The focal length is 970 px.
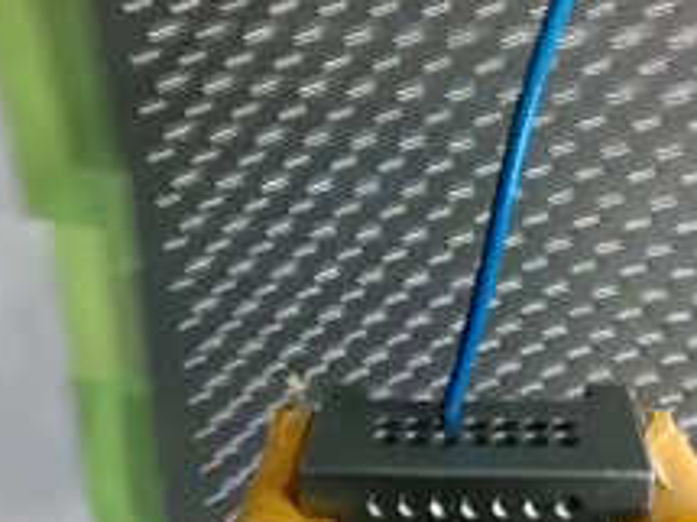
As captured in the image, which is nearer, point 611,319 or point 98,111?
point 611,319

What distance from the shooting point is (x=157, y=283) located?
45.4cm

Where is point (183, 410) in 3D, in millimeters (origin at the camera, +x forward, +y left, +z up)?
(482, 79, -72)

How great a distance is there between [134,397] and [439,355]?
0.157m

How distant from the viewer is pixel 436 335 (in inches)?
16.65

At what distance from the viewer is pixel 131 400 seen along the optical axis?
48.9 cm

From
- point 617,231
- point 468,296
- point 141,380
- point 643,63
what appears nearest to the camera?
point 643,63

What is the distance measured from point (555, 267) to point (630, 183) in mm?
47

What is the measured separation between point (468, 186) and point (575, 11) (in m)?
0.080

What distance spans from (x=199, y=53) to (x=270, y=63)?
0.030m

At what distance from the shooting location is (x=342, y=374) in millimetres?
446

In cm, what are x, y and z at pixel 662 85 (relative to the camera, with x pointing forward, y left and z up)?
(34.9, -11.4, 6.4)

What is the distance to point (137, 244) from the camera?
44.8cm

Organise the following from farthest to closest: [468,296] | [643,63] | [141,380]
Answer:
[141,380] > [468,296] > [643,63]

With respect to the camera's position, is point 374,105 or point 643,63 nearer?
point 643,63

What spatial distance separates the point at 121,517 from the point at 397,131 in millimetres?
270

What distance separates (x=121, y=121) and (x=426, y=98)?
131 millimetres

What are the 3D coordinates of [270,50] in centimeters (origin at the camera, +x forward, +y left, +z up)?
(38.9, 2.9, 8.1)

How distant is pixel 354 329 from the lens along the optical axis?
1.425 ft

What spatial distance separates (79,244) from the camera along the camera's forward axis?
0.457 metres

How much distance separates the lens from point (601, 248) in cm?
38.3

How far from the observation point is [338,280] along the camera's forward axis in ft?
1.396

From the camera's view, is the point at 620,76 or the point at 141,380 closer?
the point at 620,76
